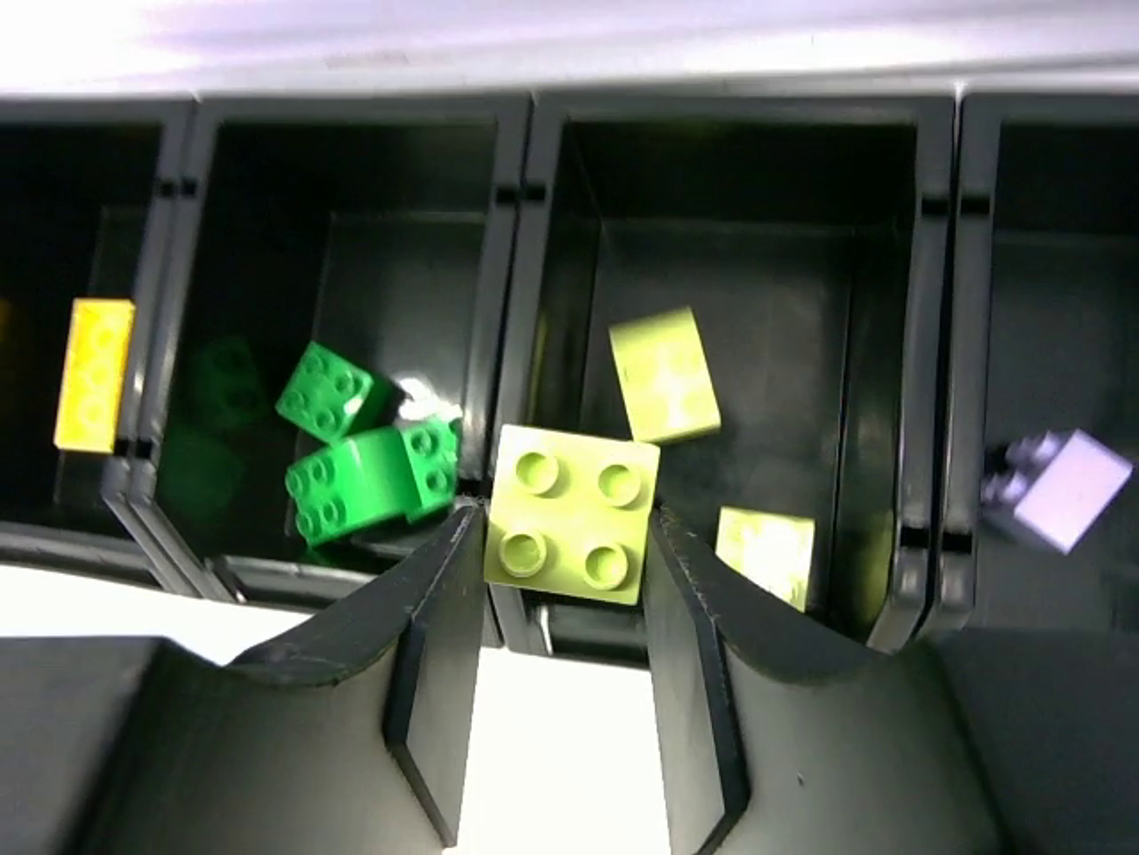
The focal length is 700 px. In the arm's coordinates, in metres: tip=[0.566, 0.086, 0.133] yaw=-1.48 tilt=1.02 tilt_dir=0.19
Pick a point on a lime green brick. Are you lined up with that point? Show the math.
Lime green brick: pixel (570, 513)
Spot straight below the gripper: (563, 522)
Offset right in the picture ≈ 0.004 m
Offset up in the picture ≈ 0.002 m
Picture right, in the arm's axes = (cos(yaw), sin(yaw)) = (cos(-1.48), sin(-1.48)) = (0.091, -0.996)
Picture up, in the arm's axes = (-sin(yaw), cos(yaw)) = (0.996, 0.091)
Move = offset right × picture right + offset up × picture up = 0.004 × (0.091, -0.996) + 0.002 × (0.996, 0.091) = (0.002, -0.004) m
Goal = tip + move = (0.566, 0.086) + (0.002, -0.004) = (0.568, 0.082) m
Distance to move = √(0.002² + (-0.004)²) = 0.004 m
Lined up (within 0.02 m)? 0.004 < 0.02, so yes
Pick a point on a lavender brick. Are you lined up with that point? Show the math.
Lavender brick: pixel (1059, 490)
Spot straight below the gripper: (563, 522)
Offset right in the picture ≈ 0.136 m
Offset up in the picture ≈ 0.009 m
Picture right, in the arm's axes = (cos(yaw), sin(yaw)) = (cos(-1.48), sin(-1.48)) = (0.091, -0.996)
Picture up, in the arm's axes = (-sin(yaw), cos(yaw)) = (0.996, 0.091)
Move = offset right × picture right + offset up × picture up = 0.136 × (0.091, -0.996) + 0.009 × (0.996, 0.091) = (0.021, -0.135) m
Goal = tip + move = (0.566, 0.086) + (0.021, -0.135) = (0.587, -0.049) m
Distance to move = √(0.021² + (-0.135)²) = 0.137 m
Lined up (within 0.02 m)? 0.137 ≥ 0.02, so no
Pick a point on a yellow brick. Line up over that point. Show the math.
Yellow brick: pixel (95, 373)
Spot straight below the gripper: (563, 522)
Offset right in the picture ≈ -0.220 m
Offset up in the picture ≈ 0.066 m
Picture right, in the arm's axes = (cos(yaw), sin(yaw)) = (cos(-1.48), sin(-1.48)) = (0.091, -0.996)
Picture up, in the arm's axes = (-sin(yaw), cos(yaw)) = (0.996, 0.091)
Move = offset right × picture right + offset up × picture up = -0.220 × (0.091, -0.996) + 0.066 × (0.996, 0.091) = (0.046, 0.225) m
Goal = tip + move = (0.566, 0.086) + (0.046, 0.225) = (0.612, 0.311) m
Distance to move = √(0.046² + 0.225²) = 0.230 m
Lined up before the move (within 0.02 m)? 0.230 ≥ 0.02, so no
